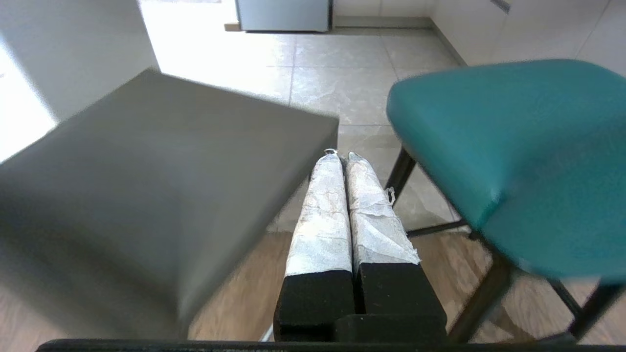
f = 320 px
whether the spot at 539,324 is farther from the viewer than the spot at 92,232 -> Yes.
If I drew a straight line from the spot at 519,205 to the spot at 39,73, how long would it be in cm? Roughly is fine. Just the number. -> 94
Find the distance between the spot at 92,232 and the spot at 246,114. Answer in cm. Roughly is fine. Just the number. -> 27
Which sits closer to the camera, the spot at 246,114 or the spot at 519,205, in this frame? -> spot at 519,205
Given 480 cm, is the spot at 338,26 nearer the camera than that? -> Yes.
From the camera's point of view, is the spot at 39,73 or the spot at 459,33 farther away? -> spot at 459,33
